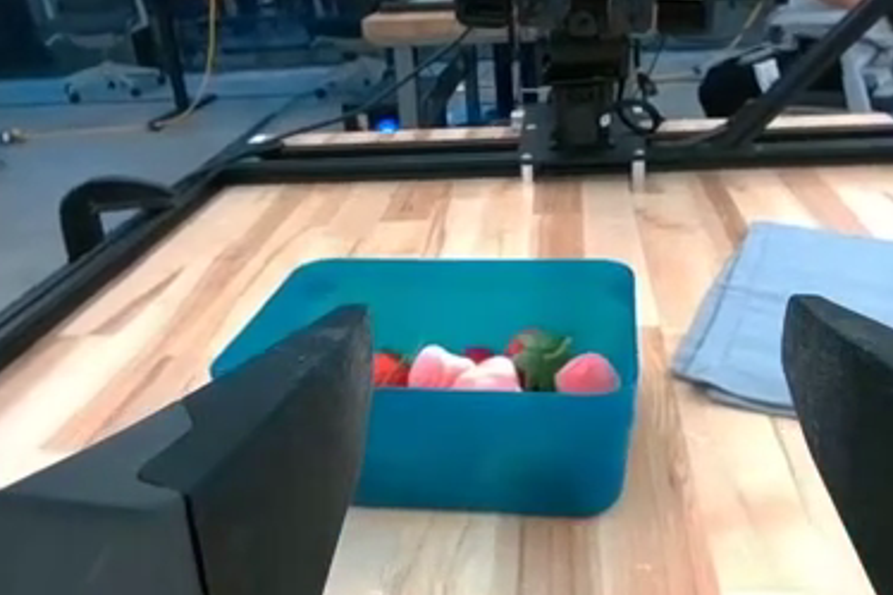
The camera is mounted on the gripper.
what's the in-plane offset to the small round pink toy fruit located at <593, 371> from the tool tip's line
[centimeters] 3.4 cm right / 15.5 cm down
How much approach distance remains between the fingertips and the small round pink toy fruit located at <593, 371> (centimeters)? 23.4 cm
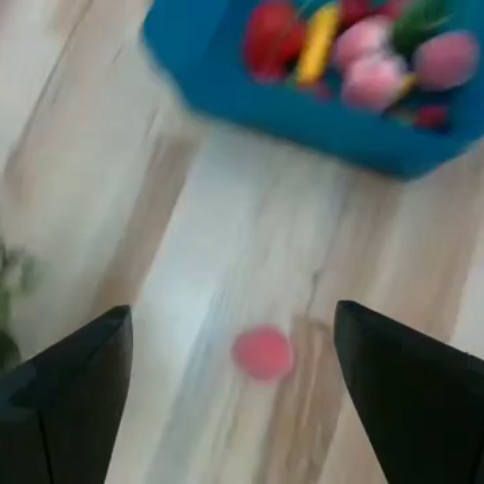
what's the in-plane offset to the small round pink toy fruit located at <448, 54> from the tool tip's line
[centimeters] 13.6 cm right / 7.4 cm up
How much approach distance remains between the fingertips and the smooth pink ball located at <362, 41> (centimeters)? 18.3 cm
